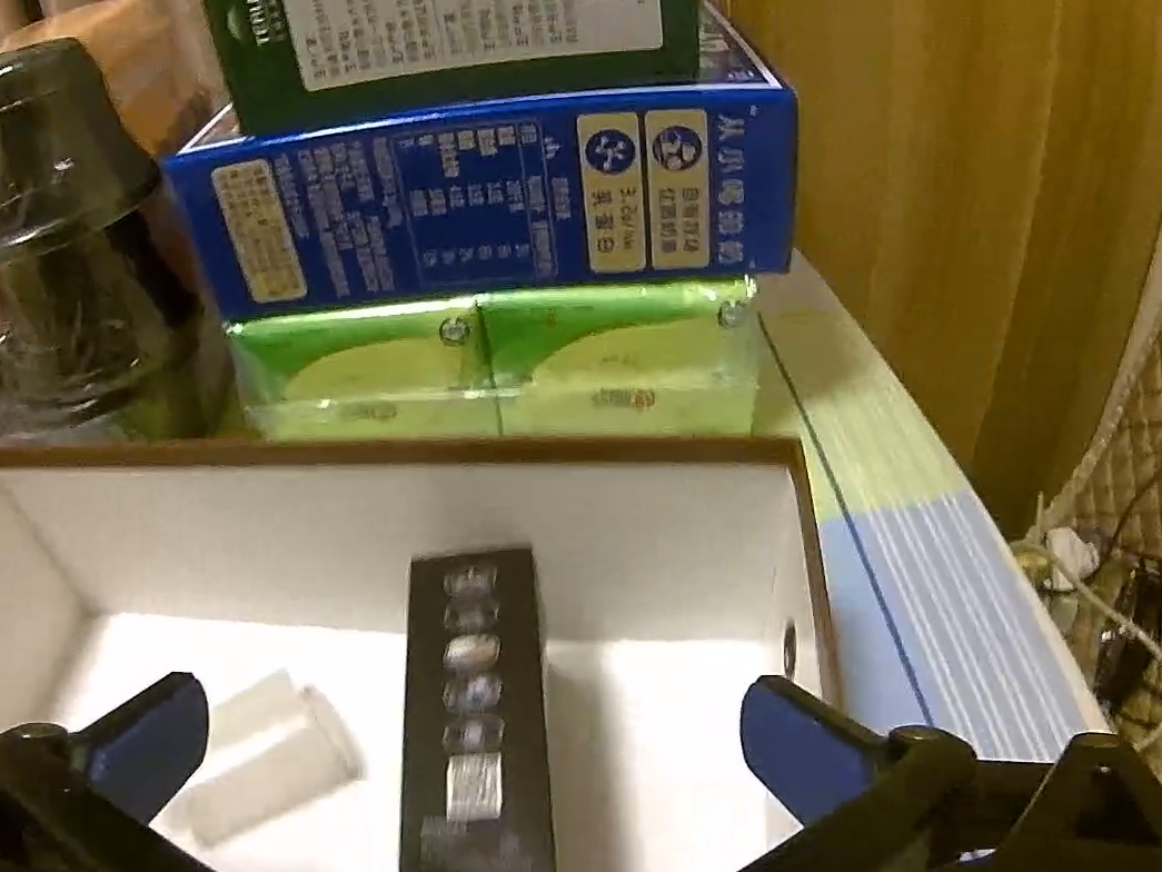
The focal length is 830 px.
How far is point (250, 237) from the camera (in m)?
0.37
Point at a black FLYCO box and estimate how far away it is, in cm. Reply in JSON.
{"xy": [479, 844], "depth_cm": 21.3}
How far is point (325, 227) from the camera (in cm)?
36.2
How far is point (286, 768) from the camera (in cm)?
30.3
